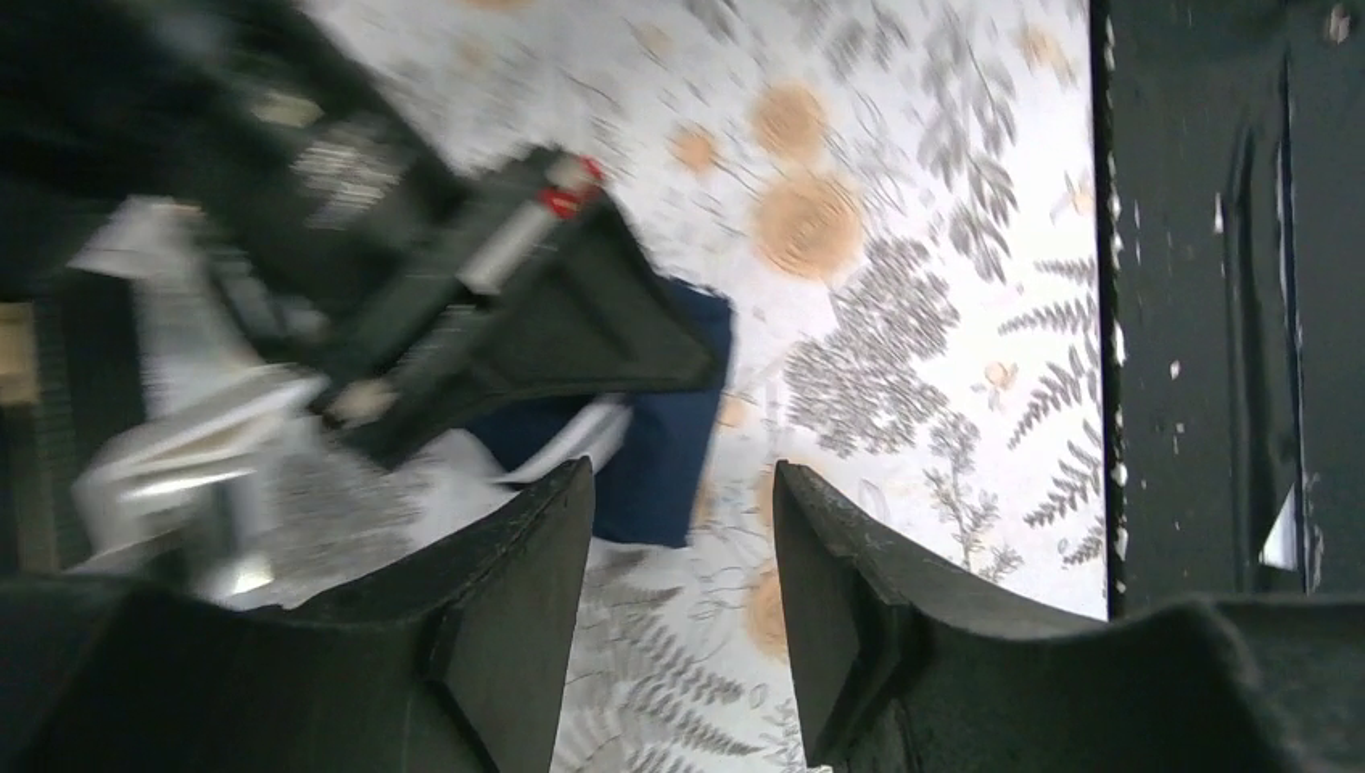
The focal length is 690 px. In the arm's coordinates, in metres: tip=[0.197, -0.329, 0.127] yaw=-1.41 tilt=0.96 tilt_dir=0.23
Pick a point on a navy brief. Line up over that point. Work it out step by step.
Navy brief: at (660, 451)
Going straight down, the gripper lands at: (709, 467)
Gap right in the picture ≈ -0.017 m
Gap up in the picture ≈ 0.005 m
Picture right, in the arm's axes = (cos(yaw), sin(yaw)) = (cos(-1.41), sin(-1.41)) = (0.160, -0.987)
Picture up, in the arm's axes = (-sin(yaw), cos(yaw)) = (0.987, 0.160)
Move = gap right * picture right + gap up * picture up = -0.017 * (0.160, -0.987) + 0.005 * (0.987, 0.160) = (0.002, 0.018) m
Target = tip + move = (0.197, -0.329) + (0.002, 0.018) = (0.199, -0.311) m
Length of the move = sqrt(0.002^2 + 0.018^2) = 0.018 m
Lined up to begin with (within 0.02 m)? 0.018 < 0.02, so yes
